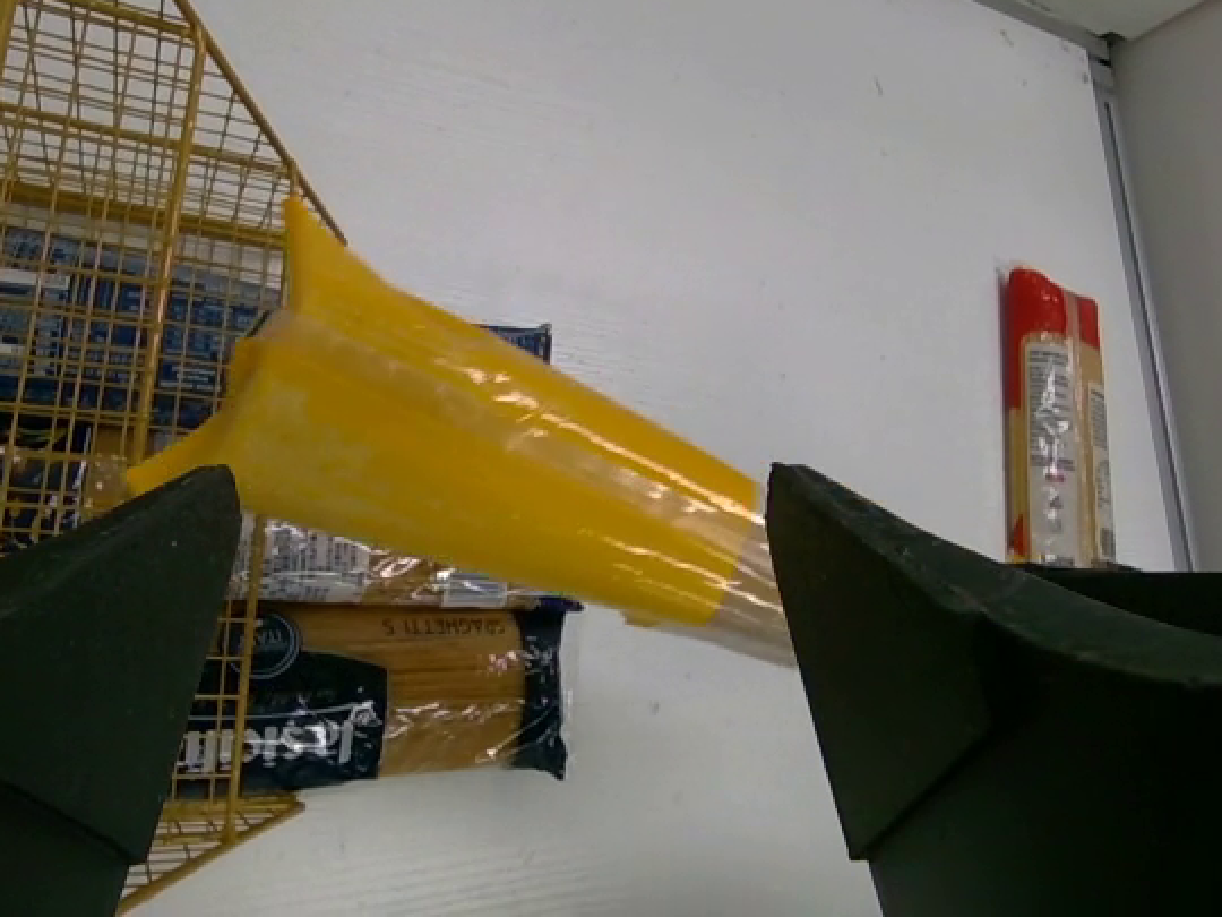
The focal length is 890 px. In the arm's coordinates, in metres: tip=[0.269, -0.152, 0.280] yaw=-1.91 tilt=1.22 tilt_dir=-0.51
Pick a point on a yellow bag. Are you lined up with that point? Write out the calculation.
Yellow bag: pixel (503, 499)
Where the gripper would land, going straight down: (268, 582)
Gap right in the picture ≈ 0.024 m
Gap up in the picture ≈ 0.007 m
Picture right, in the arm's axes = (cos(yaw), sin(yaw)) = (cos(-1.91), sin(-1.91)) = (-0.333, -0.943)
Picture up, in the arm's axes = (-sin(yaw), cos(yaw)) = (0.943, -0.333)
Move = gap right * picture right + gap up * picture up = 0.024 * (-0.333, -0.943) + 0.007 * (0.943, -0.333) = (-0.001, -0.025) m
Goal = tip + move = (0.269, -0.152) + (-0.001, -0.025) = (0.268, -0.177) m
Length of the move = sqrt((-0.001)^2 + (-0.025)^2) = 0.025 m
Lined up (within 0.02 m)? 0.025 >= 0.02, so no
